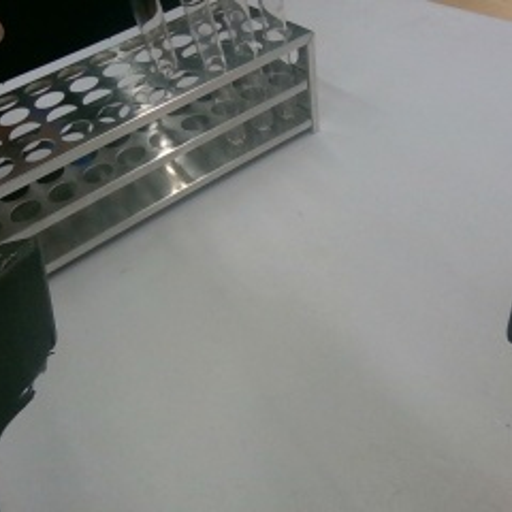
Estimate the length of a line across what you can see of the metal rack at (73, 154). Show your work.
Physical size ≈ 11.6 cm
Opposite edges: (83, 58), (148, 216)
Size in pixels = √((148 - 83)² + (216 - 58)²) = 171 px
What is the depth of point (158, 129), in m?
0.29
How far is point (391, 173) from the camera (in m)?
0.30
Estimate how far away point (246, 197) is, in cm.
30.3
